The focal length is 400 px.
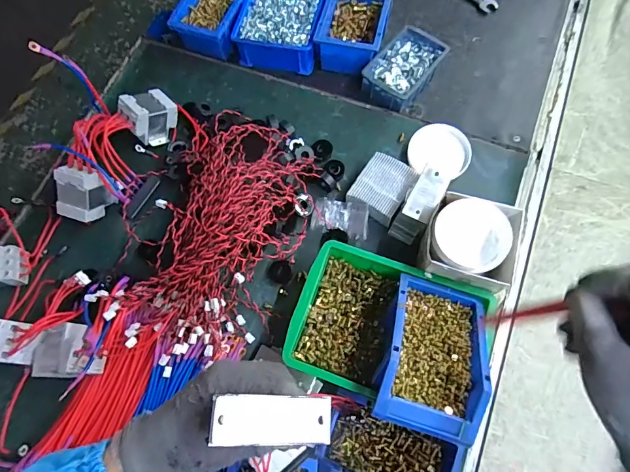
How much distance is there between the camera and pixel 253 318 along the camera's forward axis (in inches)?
23.34

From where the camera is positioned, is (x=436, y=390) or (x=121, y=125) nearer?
(x=436, y=390)

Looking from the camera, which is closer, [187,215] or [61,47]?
[187,215]

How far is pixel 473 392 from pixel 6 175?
174.9cm

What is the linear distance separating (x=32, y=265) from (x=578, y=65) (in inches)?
39.47

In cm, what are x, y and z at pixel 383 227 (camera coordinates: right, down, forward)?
(10.7, -1.2, 62.4)

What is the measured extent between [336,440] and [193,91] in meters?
0.633

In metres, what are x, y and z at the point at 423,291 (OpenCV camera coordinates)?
(0.146, 0.076, 0.534)

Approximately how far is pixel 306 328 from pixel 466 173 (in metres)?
0.377

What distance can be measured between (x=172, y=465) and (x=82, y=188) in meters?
0.470

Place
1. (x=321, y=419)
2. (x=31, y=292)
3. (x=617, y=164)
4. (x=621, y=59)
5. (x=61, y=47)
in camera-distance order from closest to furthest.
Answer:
(x=321, y=419)
(x=31, y=292)
(x=617, y=164)
(x=621, y=59)
(x=61, y=47)

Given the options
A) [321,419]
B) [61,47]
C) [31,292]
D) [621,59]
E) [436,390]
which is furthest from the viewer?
[61,47]

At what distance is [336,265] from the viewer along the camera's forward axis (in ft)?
1.894

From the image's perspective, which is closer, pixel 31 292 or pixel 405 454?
pixel 405 454

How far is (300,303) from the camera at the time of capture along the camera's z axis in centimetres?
52.9

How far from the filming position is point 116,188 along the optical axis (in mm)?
628

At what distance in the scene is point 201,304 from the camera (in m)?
0.556

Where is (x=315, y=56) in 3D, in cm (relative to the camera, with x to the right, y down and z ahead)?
(0.0, -32.3, 72.5)

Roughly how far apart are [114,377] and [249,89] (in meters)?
0.536

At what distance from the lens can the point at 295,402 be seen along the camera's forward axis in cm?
26.8

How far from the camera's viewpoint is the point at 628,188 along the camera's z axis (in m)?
0.652

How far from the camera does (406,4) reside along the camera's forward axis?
31.62 inches

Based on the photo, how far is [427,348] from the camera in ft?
1.575
